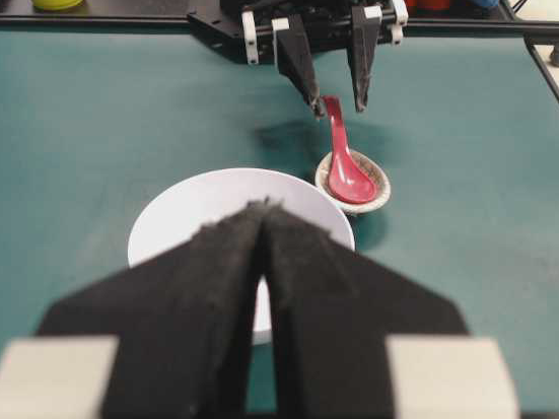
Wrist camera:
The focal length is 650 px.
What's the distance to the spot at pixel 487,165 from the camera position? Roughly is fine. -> 567 mm
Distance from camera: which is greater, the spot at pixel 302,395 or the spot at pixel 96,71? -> the spot at pixel 96,71
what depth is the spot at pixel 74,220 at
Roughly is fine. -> 502 mm
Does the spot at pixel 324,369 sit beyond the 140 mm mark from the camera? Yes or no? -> no
